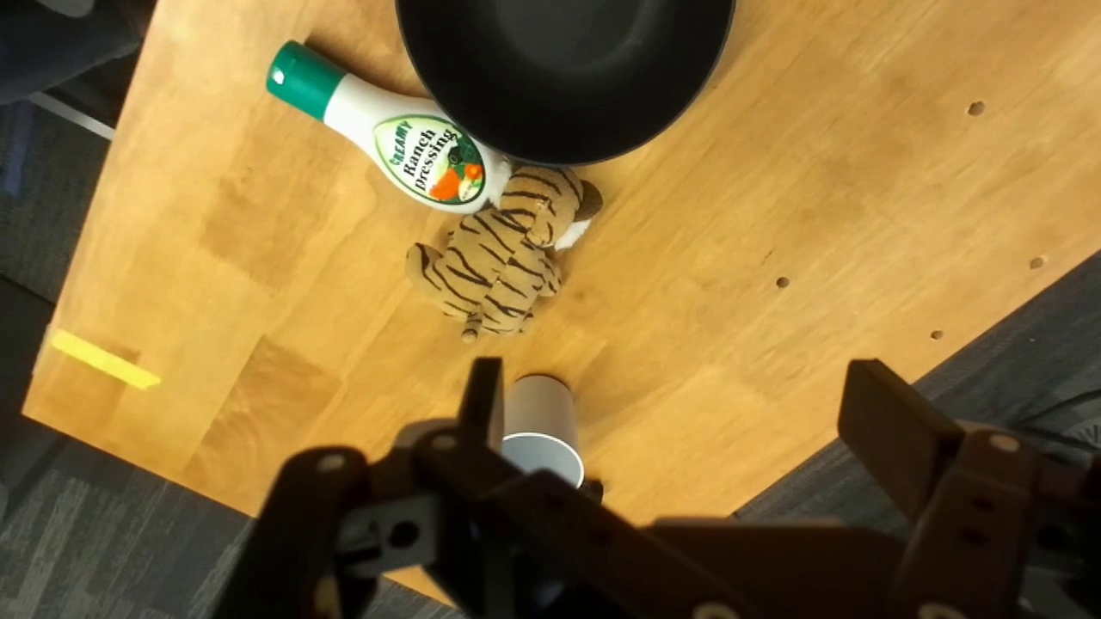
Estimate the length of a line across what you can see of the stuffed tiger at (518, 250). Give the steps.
Real span ≈ 12.5 cm
Opposite edges: (441, 308), (598, 191)
Span in the image = √((598 − 441)² + (308 − 191)²) = 196 px
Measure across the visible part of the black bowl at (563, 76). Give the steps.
Real span ≈ 15.1 cm
Opposite edges: (424, 82), (704, 82)
Span in the image = 704 − 424 = 280 px
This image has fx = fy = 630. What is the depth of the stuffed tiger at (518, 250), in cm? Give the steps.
Distance from the camera = focal length × real span / span in the image = 630 × 12.5 / 196 = 40.2 cm
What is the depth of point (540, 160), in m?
0.362
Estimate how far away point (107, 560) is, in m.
2.033
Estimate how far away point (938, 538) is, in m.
0.083
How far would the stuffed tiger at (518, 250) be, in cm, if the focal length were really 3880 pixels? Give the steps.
Distance from the camera = focal length × real span / span in the image = 3880 × 12.5 / 196 = 247.4 cm
